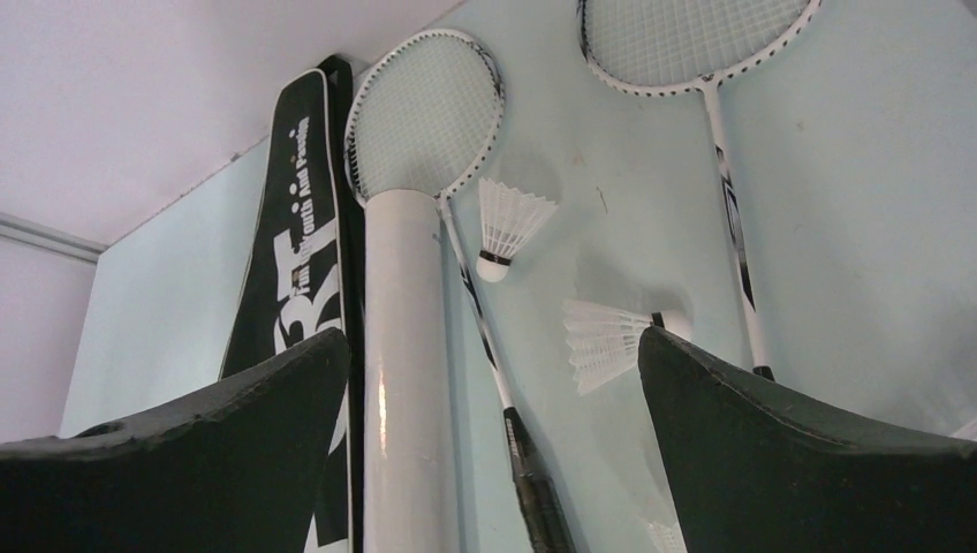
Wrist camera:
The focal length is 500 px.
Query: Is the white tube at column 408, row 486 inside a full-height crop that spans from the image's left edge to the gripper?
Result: yes
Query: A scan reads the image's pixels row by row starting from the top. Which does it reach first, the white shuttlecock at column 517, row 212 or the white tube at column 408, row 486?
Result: the white shuttlecock
